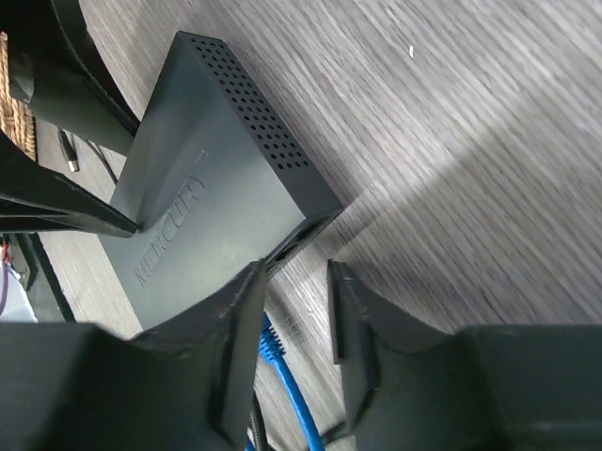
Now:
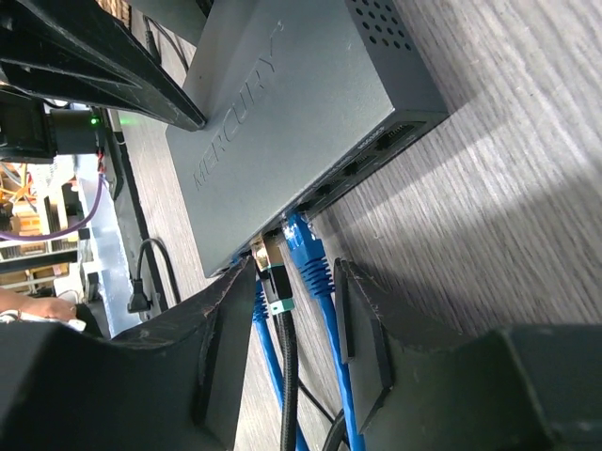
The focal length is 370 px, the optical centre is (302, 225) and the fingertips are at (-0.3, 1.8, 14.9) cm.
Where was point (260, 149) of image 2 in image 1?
[199, 247]
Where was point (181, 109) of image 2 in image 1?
[117, 226]
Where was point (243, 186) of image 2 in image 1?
[188, 279]
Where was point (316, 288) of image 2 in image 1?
[270, 354]
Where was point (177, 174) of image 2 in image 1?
[114, 268]
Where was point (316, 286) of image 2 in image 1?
[269, 352]
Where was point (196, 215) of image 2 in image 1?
[140, 305]
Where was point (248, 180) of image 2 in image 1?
[193, 274]
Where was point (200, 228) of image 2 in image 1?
[146, 314]
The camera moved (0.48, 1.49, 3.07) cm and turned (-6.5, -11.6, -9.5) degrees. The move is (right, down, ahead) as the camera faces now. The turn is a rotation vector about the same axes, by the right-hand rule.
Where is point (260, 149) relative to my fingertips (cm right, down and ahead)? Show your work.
Same point in image 1: (199, 247)
Lens distortion: small
With the camera's turn undone = (199, 247) rotated by (6.5, 11.6, 9.5) degrees = (277, 194)
Shift in y = 194 − 149 = 45 px
Pixels from centre = 194 − 225 = -31 px
Depth = (focal length × move down − pixels from centre × move ahead) / shift = (370 × 1.49 − (-31) × 3.07) / 45 = (551.3 − (-95.17)) / 45 = 646.47 / 45 = 14.4 cm
Right of the camera = (x − centre x) × depth / focal length = (260 − 302) × 14.4 / 370 = -1.6 cm
Down from the camera = (y − centre y) × depth / focal length = (149 − 225) × 14.4 / 370 = -3.0 cm
Offset = (right, down, depth) − fingertips = (-1.6, -3.0, 14.4) − (-0.3, 1.8, 14.9) = (-1.3, -4.8, -0.5) cm
Between the fingers? no
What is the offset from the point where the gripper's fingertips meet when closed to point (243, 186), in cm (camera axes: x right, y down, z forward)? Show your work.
Same point in image 1: (188, 279)
Lens distortion: small
With the camera's turn undone = (188, 279) rotated by (6.5, 11.6, 9.5) degrees = (263, 223)
Shift in y = 223 − 186 = 37 px
Pixels from centre = 223 − 225 = -2 px
Depth = (focal length × move down − pixels from centre × move ahead) / shift = (370 × 1.49 − (-2) × 3.07) / 37 = (551.3 − (-6.14)) / 37 = 557.44 / 37 = 15.1 cm
Right of the camera = (x − centre x) × depth / focal length = (243 − 302) × 15.1 / 370 = -2.4 cm
Down from the camera = (y − centre y) × depth / focal length = (186 − 225) × 15.1 / 370 = -1.6 cm
Offset = (right, down, depth) − fingertips = (-2.4, -1.6, 15.1) − (-0.3, 1.8, 14.9) = (-2.1, -3.4, 0.2) cm
Between the fingers? no
